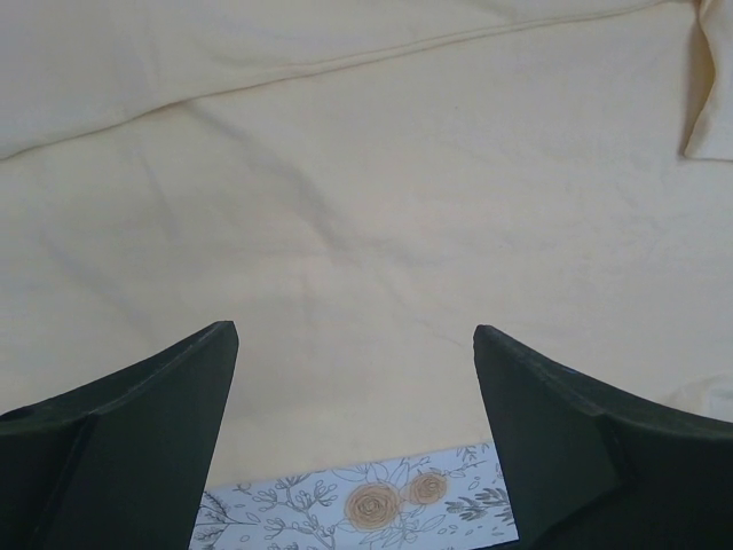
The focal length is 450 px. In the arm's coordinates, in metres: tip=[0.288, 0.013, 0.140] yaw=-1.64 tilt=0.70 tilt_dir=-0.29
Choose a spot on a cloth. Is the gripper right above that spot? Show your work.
Cloth: at (367, 206)
Where the gripper would land: (319, 270)
Gap right in the picture: about 0.028 m
Gap up in the picture: about 0.038 m
Picture right, in the arm's axes = (cos(yaw), sin(yaw)) = (cos(-1.64), sin(-1.64)) = (-0.069, -0.998)
Picture up, in the arm's axes = (-sin(yaw), cos(yaw)) = (0.998, -0.069)
Move = gap right * picture right + gap up * picture up = 0.028 * (-0.069, -0.998) + 0.038 * (0.998, -0.069) = (0.036, -0.031) m
New position = tip + move = (0.288, 0.013) + (0.036, -0.031) = (0.324, -0.018) m
Length of the move = sqrt(0.036^2 + (-0.031)^2) = 0.048 m
Lined up (within 0.02 m)? 0.048 >= 0.02, so no
